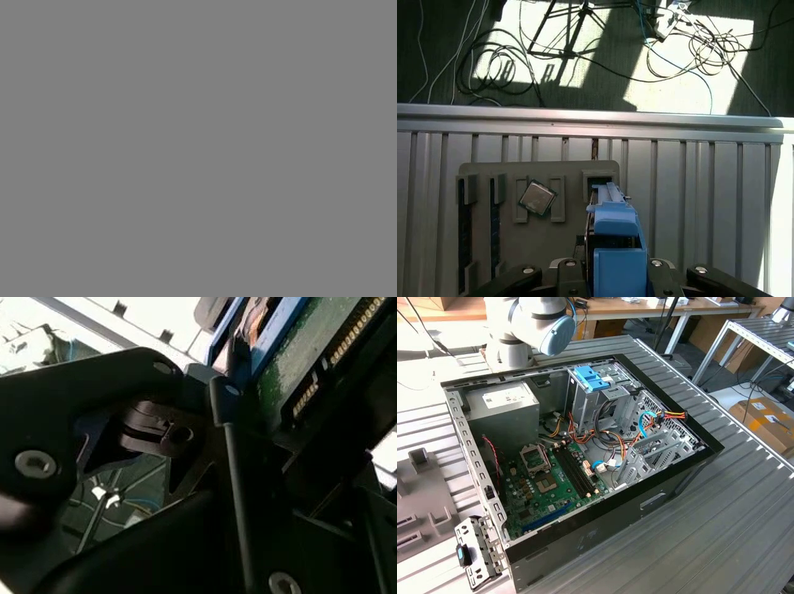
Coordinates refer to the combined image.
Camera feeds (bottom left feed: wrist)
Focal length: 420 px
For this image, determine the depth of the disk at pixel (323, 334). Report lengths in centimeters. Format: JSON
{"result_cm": 10.7}
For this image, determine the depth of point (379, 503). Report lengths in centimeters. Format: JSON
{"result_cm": 10.0}
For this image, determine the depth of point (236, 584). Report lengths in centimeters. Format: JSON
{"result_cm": 6.9}
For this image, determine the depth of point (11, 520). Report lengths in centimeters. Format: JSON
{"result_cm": 7.1}
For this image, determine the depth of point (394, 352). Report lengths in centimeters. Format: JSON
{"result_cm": 8.7}
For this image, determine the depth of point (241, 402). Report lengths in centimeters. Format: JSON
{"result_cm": 12.2}
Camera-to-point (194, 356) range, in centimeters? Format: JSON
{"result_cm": 33.4}
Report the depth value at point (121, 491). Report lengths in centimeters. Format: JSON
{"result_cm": 116.1}
